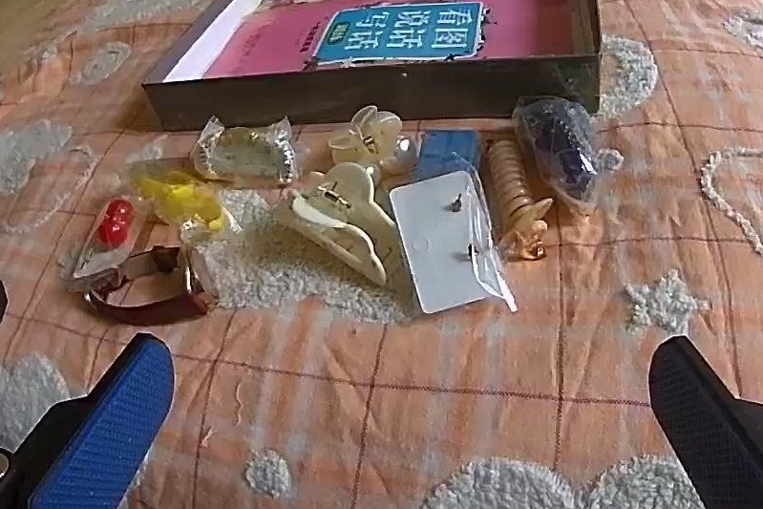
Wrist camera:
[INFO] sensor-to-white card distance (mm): 264
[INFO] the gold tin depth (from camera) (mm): No gold tin visible.
